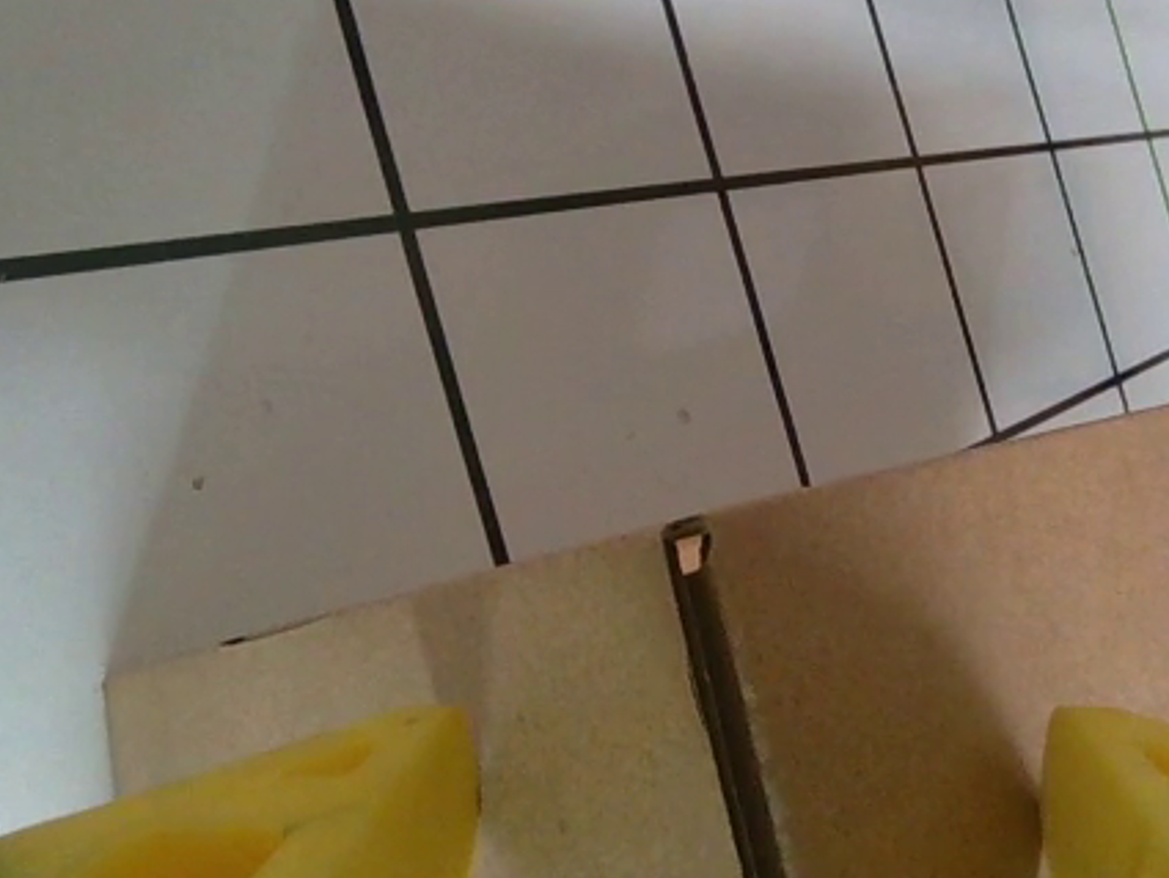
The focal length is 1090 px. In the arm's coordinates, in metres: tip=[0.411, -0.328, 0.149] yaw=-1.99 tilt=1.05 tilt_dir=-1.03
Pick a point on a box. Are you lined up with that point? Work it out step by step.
Box: pixel (763, 714)
Going straight down, the gripper lands at: (753, 757)
Error right in the image ≈ -0.012 m
Error up in the image ≈ 0.003 m
Image right, in the arm's axes = (cos(yaw), sin(yaw)) = (cos(-1.99), sin(-1.99)) = (-0.407, -0.913)
Image up, in the arm's axes = (-sin(yaw), cos(yaw)) = (0.913, -0.407)
Move = error right * image right + error up * image up = -0.012 * (-0.407, -0.913) + 0.003 * (0.913, -0.407) = (0.008, 0.010) m
Target = tip + move = (0.411, -0.328) + (0.008, 0.010) = (0.419, -0.318) m
Length of the move = sqrt(0.008^2 + 0.010^2) = 0.013 m
Lined up (within 0.02 m)? 0.013 < 0.02, so yes
